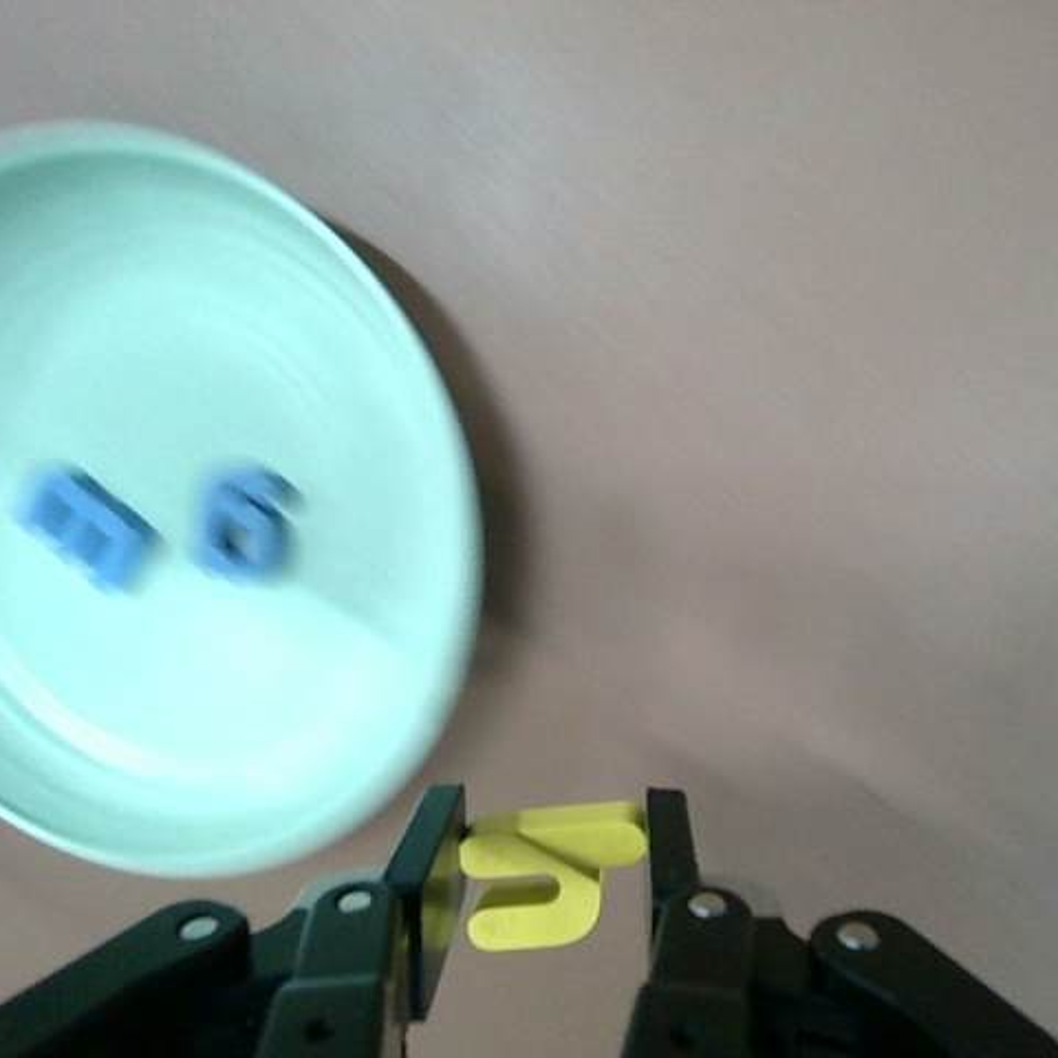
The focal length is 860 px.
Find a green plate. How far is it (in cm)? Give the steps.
Pixel: (131, 318)
Endpoints: (187, 142), (187, 873)
Size in pixels = 873 - 142 = 731 px
Physical size ≈ 19.5 cm
Depth = focal length × physical size / size in pixels = 860 × 19.5 / 731 = 22.9 cm
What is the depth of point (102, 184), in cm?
22.2
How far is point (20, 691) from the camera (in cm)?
26.5
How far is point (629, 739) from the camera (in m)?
0.243
